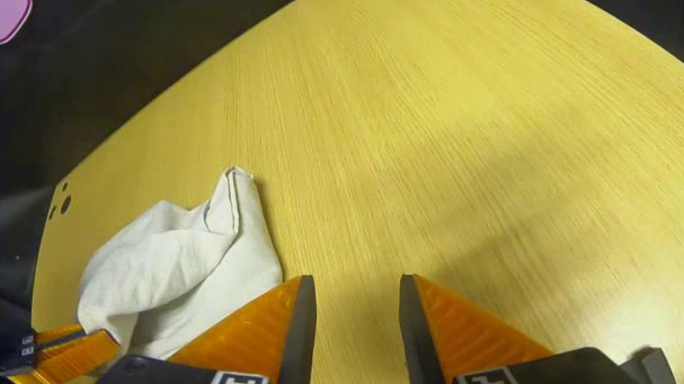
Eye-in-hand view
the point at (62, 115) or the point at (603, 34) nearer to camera point at (603, 34)
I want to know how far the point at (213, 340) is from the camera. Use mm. 106
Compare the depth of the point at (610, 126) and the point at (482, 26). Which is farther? point at (482, 26)
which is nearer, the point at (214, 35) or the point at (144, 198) point at (144, 198)
